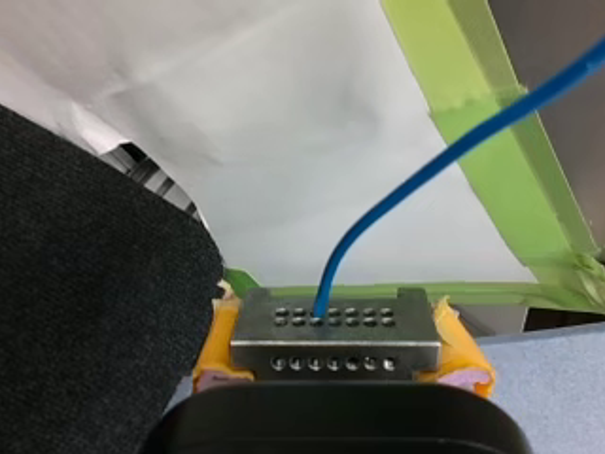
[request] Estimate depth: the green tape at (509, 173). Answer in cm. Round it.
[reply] 26 cm
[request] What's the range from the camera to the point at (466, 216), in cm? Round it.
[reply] 30 cm
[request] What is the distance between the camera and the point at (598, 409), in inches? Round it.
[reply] 13 in
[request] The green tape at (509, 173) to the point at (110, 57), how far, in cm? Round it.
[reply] 25 cm
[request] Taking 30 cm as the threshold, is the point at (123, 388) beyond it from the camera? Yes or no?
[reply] Yes
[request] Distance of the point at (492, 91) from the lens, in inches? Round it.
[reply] 9 in
